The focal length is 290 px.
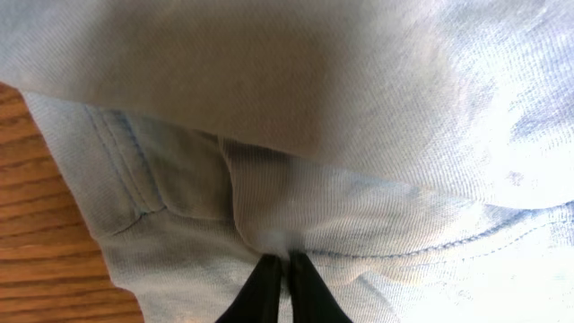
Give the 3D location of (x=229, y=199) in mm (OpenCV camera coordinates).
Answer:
(-18, 11, 87)

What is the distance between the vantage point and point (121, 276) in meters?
0.09

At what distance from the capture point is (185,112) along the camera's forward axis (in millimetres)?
74

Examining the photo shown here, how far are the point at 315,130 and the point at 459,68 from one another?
3.8cm

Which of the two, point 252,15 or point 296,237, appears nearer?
point 252,15

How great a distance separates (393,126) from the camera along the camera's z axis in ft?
0.24

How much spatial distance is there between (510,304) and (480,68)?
0.302ft

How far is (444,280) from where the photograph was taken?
0.10 metres

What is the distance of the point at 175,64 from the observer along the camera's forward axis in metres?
0.07

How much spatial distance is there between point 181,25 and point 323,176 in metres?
0.05

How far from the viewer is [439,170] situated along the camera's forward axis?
76 mm

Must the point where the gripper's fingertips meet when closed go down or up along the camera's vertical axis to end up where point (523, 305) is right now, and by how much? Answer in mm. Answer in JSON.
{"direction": "down", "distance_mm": 20}

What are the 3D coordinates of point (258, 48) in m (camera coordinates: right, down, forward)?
(-0.007, -0.027, 0.069)

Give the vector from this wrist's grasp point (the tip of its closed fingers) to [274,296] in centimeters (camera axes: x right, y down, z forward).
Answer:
(-0.3, 0.3, -1.5)

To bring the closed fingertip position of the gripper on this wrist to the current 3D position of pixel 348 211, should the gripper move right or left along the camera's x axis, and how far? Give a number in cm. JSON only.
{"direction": "right", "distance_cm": 1.9}

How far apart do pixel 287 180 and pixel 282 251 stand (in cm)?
2.5

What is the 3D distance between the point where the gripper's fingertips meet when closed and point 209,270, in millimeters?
25

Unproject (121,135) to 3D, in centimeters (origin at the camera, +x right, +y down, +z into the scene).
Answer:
(-4.6, -0.7, 8.0)

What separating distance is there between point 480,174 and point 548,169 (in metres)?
0.02

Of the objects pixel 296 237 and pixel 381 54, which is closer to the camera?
pixel 381 54

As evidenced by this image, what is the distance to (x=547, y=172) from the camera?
8.1 centimetres

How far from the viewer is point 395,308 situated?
10.6 centimetres

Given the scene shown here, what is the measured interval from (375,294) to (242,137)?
0.07 m

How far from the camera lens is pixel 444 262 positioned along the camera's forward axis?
0.10 metres
